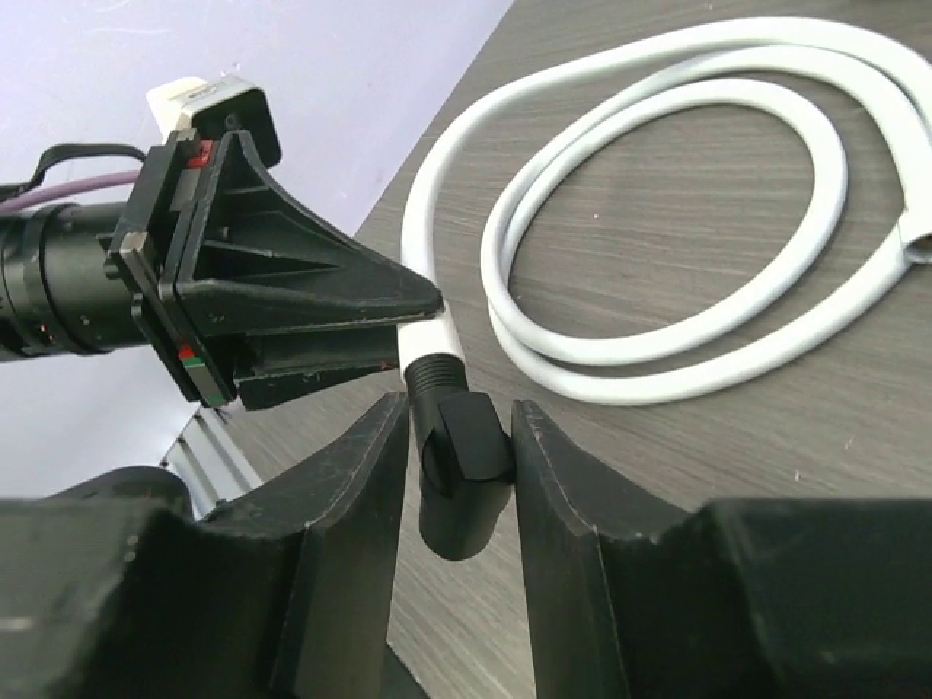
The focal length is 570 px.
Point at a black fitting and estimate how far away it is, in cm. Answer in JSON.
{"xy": [463, 447], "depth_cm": 14.5}
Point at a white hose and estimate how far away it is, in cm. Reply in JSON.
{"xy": [865, 64], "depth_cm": 28.2}
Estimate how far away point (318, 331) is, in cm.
19.3
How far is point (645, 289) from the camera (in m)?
0.32
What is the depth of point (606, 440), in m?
0.29
